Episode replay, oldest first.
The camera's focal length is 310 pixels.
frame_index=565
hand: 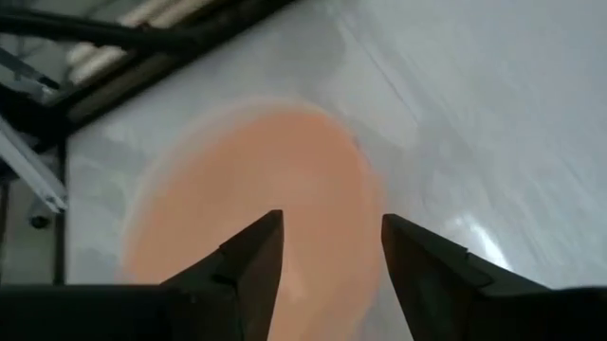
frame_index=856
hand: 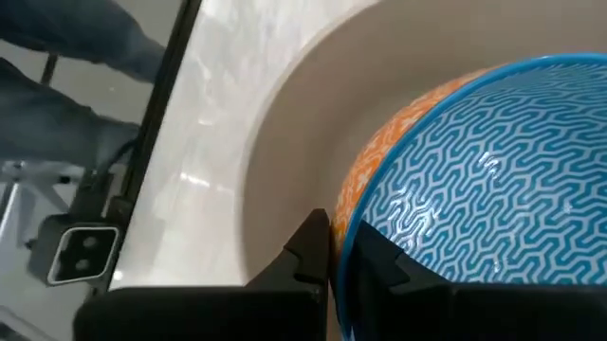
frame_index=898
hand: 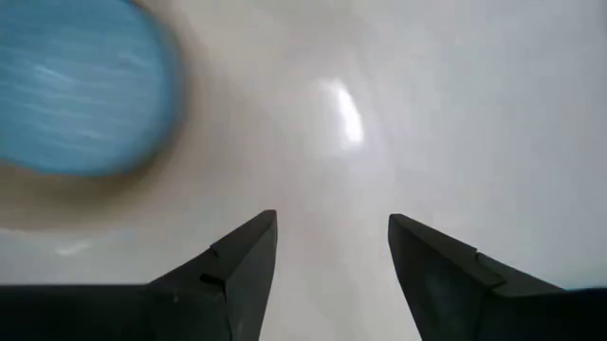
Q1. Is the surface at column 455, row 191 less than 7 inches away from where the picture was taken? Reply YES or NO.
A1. NO.

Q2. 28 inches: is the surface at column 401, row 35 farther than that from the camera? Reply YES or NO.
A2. NO.

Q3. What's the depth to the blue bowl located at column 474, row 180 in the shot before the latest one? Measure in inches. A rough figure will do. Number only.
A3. 4

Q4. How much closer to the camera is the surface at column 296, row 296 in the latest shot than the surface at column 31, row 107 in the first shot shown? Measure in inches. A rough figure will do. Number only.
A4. 3

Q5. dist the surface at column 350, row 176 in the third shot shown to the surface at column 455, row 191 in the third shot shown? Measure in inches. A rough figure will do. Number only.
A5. 4

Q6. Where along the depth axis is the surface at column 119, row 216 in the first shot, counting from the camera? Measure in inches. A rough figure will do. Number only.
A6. 14

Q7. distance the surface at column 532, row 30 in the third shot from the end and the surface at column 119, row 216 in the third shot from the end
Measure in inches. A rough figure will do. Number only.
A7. 18

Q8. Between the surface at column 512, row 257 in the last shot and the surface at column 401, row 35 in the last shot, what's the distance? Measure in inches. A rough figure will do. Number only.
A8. 10

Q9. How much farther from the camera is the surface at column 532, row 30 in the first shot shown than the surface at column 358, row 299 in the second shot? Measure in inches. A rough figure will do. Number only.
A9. 8

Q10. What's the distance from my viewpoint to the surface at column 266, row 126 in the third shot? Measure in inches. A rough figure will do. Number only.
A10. 12

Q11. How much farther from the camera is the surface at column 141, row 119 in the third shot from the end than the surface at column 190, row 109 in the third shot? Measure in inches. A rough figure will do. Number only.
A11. 4

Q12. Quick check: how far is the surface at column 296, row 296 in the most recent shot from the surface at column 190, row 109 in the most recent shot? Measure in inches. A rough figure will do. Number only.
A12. 9

